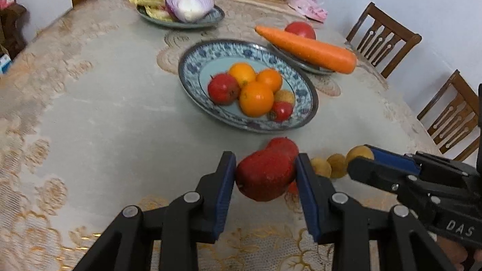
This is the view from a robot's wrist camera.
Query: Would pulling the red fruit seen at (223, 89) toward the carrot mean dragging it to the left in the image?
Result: no
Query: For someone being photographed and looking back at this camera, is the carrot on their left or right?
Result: left
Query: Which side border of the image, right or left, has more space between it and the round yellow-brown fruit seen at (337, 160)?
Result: left
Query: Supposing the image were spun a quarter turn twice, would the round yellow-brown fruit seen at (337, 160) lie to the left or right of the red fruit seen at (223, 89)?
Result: left
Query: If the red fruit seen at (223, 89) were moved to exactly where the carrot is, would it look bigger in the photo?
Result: no
